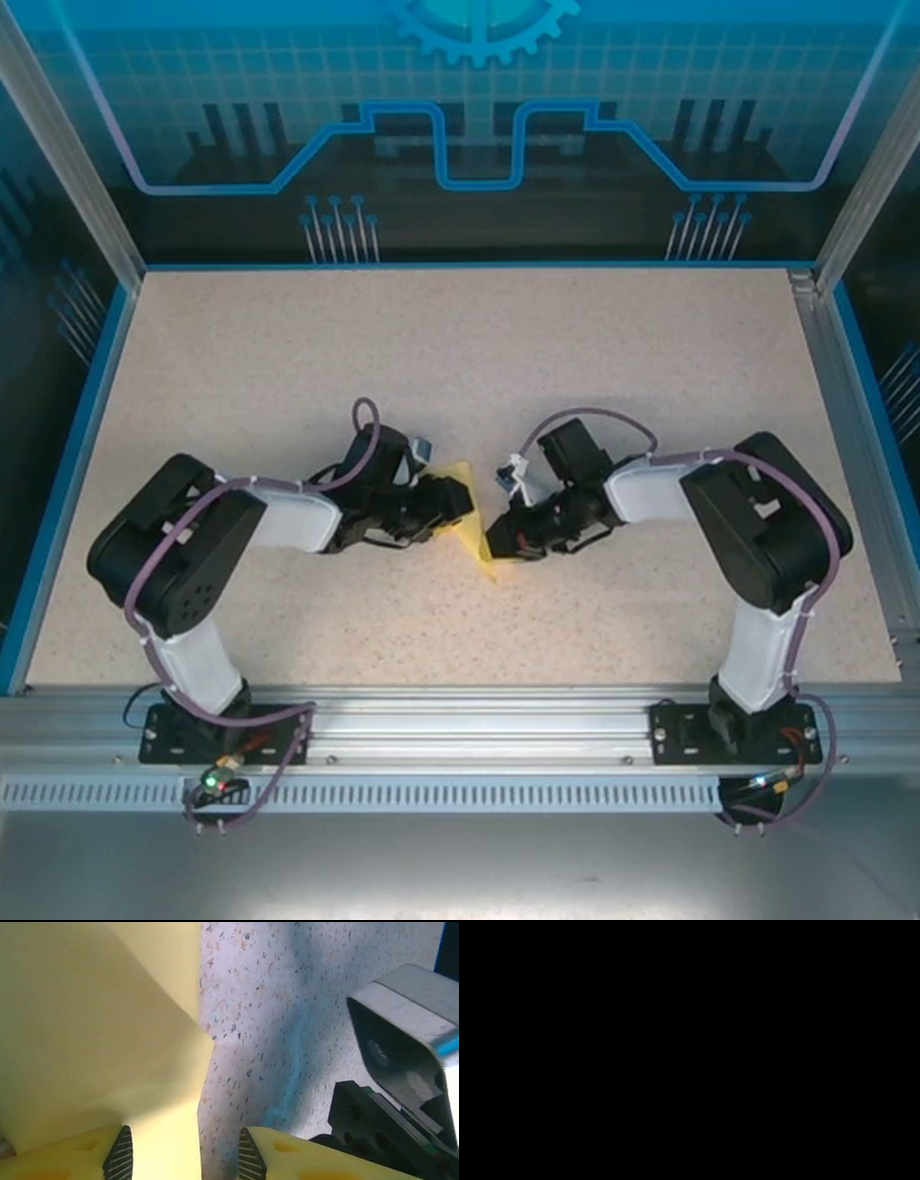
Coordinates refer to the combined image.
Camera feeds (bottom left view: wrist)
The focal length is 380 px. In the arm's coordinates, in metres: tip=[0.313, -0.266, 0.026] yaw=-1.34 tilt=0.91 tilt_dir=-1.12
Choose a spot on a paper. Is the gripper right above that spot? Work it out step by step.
Paper: pixel (64, 968)
Where the gripper would land: (147, 1125)
Error right in the picture ≈ -0.021 m
Error up in the picture ≈ 0.046 m
Picture right, in the arm's axes = (cos(yaw), sin(yaw)) = (cos(-1.34), sin(-1.34)) = (0.229, -0.973)
Picture up, in the arm's axes = (-sin(yaw), cos(yaw)) = (0.973, 0.229)
Move = error right · picture right + error up · picture up = -0.021 · (0.229, -0.973) + 0.046 · (0.973, 0.229) = (0.040, 0.031) m
New position = tip + move = (0.313, -0.266) + (0.040, 0.031) = (0.353, -0.235) m
Distance to move = √(0.040² + 0.031²) = 0.051 m
Lined up (within 0.02 m)? 0.051 ≥ 0.02, so no
